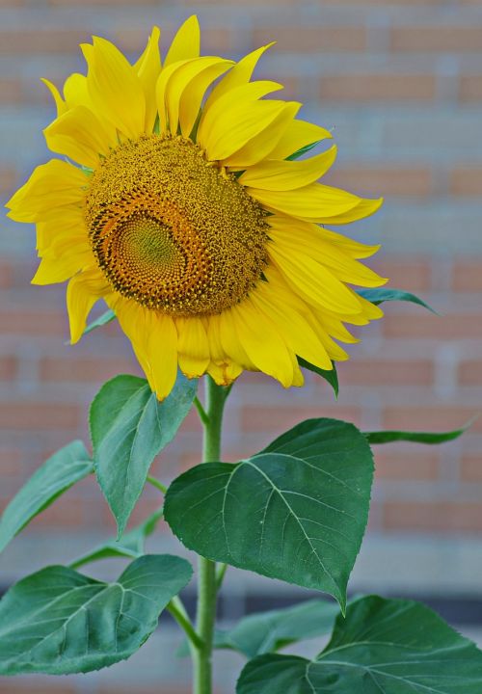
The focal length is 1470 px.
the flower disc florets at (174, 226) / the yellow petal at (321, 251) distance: 0.080 m
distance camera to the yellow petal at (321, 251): 0.777 m
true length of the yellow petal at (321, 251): 0.068 m
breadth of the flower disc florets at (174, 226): 0.105 m
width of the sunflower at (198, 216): 0.207 m
